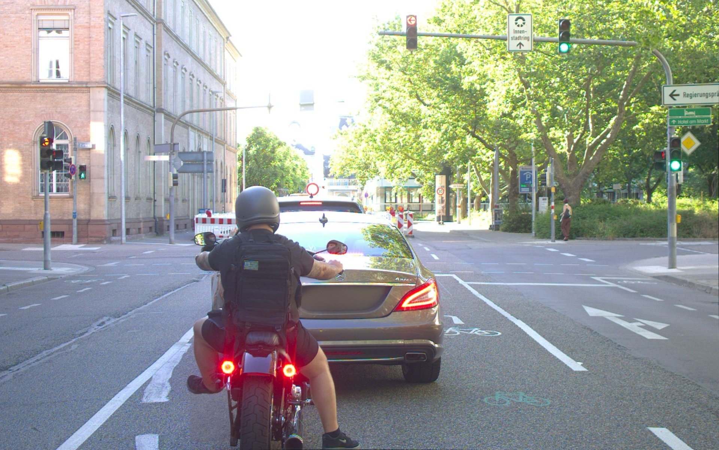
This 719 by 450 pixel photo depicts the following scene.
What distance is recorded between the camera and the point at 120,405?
32.2 ft

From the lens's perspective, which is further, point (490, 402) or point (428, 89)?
point (428, 89)

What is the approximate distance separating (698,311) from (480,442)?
38.7 ft

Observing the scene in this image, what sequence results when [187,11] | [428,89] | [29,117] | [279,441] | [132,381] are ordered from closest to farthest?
[279,441]
[132,381]
[29,117]
[187,11]
[428,89]

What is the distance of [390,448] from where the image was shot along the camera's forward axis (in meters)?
8.09

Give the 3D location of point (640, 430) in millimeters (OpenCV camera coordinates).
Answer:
(1957, 1440, 8873)

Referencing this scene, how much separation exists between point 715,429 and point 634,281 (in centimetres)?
1768

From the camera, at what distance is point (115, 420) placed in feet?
30.0

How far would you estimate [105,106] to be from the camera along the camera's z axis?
158 feet

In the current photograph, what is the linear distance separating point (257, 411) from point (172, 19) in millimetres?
55535

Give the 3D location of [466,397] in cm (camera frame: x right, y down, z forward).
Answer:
(86, 138, 1012)

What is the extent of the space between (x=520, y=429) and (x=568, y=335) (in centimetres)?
641

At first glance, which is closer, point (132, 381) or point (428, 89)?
point (132, 381)

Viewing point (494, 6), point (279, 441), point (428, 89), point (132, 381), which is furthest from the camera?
point (428, 89)

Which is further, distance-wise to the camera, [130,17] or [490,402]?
[130,17]

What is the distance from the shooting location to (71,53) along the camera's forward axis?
5427 cm

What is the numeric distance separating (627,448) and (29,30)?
142ft

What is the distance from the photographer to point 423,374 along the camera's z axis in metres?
10.5

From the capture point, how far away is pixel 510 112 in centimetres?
5921

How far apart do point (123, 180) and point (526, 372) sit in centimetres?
4068

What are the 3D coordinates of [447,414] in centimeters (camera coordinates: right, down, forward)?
(66, 140, 937)

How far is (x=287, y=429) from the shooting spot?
6.93 m

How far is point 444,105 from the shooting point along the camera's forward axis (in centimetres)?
7194
